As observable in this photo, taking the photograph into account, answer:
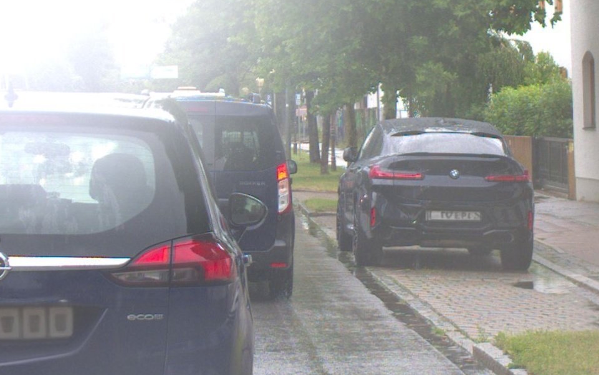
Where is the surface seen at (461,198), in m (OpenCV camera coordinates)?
(1.70, 0.12, 22.50)

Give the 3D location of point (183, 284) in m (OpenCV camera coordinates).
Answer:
(-0.39, 0.33, 7.29)

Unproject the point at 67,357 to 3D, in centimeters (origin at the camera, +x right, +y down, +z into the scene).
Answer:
(-78, 57, 716)

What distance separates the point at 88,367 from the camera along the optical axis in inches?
282

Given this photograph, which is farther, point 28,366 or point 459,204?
point 459,204

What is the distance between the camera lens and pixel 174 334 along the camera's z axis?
7199mm

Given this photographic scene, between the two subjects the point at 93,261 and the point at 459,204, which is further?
the point at 459,204

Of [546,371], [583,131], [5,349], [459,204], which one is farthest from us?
[583,131]

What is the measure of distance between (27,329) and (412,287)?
1352cm

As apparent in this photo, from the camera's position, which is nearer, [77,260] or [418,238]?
[77,260]

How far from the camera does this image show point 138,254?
724cm

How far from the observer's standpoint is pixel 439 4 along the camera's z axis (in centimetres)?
3425

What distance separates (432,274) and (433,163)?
3.80ft

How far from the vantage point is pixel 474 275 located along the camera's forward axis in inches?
885

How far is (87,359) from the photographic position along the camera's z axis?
715 cm

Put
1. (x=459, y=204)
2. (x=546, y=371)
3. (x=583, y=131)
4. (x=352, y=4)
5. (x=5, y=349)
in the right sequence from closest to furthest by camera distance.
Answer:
(x=5, y=349)
(x=546, y=371)
(x=459, y=204)
(x=352, y=4)
(x=583, y=131)

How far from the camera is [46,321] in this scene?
7.17 meters

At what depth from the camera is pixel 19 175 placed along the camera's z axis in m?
7.22

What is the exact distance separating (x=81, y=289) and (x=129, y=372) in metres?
0.32

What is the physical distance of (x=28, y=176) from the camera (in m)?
7.19

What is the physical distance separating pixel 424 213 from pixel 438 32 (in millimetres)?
12740

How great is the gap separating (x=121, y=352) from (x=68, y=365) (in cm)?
19

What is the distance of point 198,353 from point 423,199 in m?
15.4
